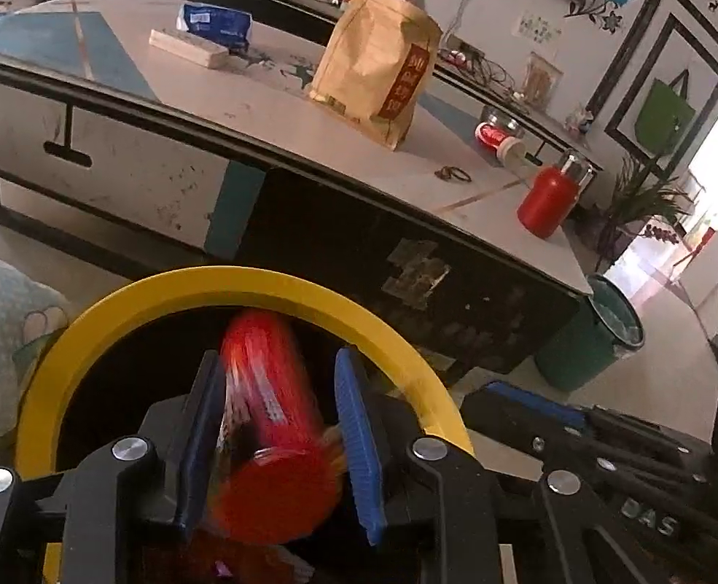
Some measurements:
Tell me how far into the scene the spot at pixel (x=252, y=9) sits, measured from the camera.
Approx. 151.9 cm.
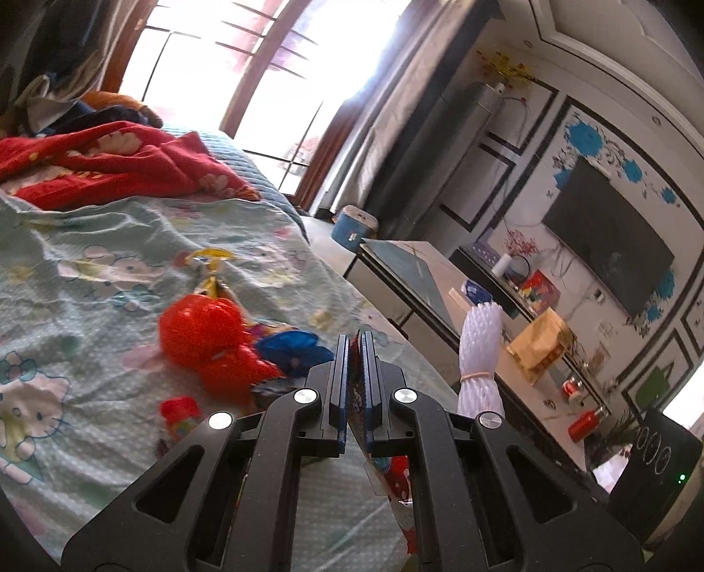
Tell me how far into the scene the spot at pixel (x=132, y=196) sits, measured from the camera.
Approx. 28.7 cm.
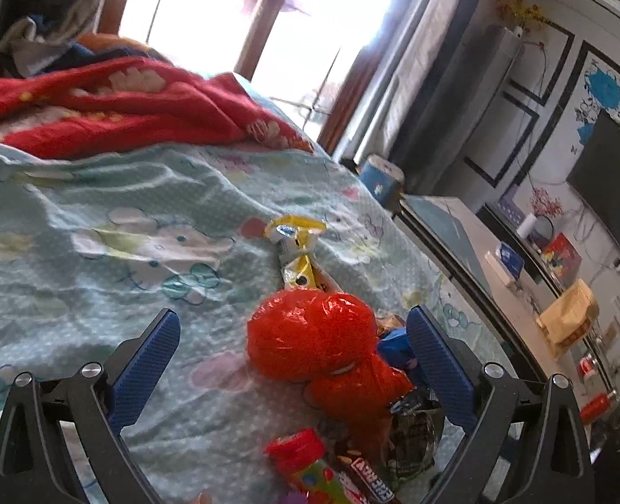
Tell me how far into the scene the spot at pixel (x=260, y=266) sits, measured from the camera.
Approx. 22.6 cm.
